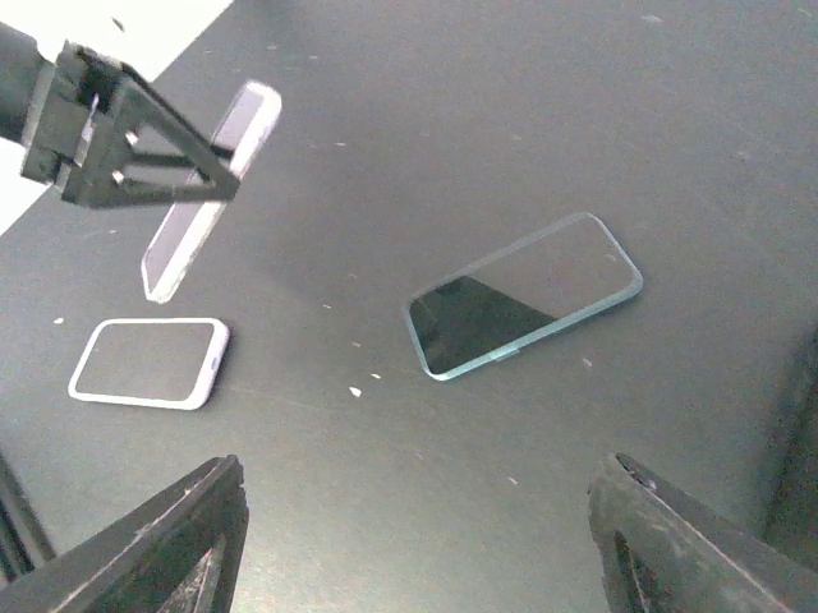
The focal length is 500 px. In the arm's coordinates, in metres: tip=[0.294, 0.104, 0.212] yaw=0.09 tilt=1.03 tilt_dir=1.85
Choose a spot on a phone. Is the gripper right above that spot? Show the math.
Phone: pixel (569, 271)
Going straight down, the gripper lands at: (534, 563)
Error right in the picture: about 0.045 m
Error up in the picture: about 0.172 m
Picture right, in the arm's axes = (cos(yaw), sin(yaw)) = (cos(0.09), sin(0.09)) = (0.996, 0.090)
Picture up, in the arm's axes = (-sin(yaw), cos(yaw)) = (-0.090, 0.996)
Move = error right * picture right + error up * picture up = 0.045 * (0.996, 0.090) + 0.172 * (-0.090, 0.996) = (0.029, 0.175) m
Target = tip + move = (0.294, 0.104) + (0.029, 0.175) = (0.323, 0.279) m
Distance to move = sqrt(0.029^2 + 0.175^2) = 0.177 m
Lined up (within 0.02 m)? 0.177 >= 0.02, so no
